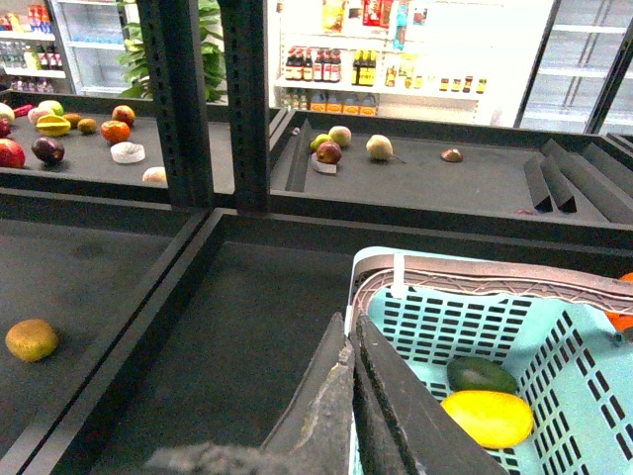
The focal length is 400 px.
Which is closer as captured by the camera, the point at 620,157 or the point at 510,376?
the point at 510,376

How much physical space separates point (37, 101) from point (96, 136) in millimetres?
447

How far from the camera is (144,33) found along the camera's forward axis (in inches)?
27.10

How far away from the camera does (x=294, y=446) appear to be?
0.202 ft

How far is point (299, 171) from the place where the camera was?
3.867 ft

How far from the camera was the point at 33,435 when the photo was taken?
424 millimetres

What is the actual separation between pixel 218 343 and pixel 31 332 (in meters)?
0.270

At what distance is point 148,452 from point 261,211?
0.529m

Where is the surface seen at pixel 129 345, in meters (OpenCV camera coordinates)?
(-0.254, 0.139, 0.533)

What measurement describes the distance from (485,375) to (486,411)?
51 millimetres

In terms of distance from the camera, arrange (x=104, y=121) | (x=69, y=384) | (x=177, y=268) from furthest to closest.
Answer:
(x=104, y=121), (x=177, y=268), (x=69, y=384)

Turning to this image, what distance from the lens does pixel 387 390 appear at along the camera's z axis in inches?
2.85

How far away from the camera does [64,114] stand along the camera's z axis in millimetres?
1633

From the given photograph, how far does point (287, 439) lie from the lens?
0.063 m

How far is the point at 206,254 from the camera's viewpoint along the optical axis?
763mm

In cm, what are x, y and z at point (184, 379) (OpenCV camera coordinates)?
(-19.0, 19.6, 56.6)

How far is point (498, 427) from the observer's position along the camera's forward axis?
0.469m

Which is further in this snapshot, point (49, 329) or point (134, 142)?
point (134, 142)

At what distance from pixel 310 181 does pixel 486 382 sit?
0.774 m

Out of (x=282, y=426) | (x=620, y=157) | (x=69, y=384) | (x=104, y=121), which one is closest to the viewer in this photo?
(x=282, y=426)

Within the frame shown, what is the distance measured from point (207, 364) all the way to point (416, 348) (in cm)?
31.0

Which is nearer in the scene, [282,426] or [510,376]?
[282,426]

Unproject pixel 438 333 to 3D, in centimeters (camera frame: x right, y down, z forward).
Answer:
(17.0, 12.6, 54.5)
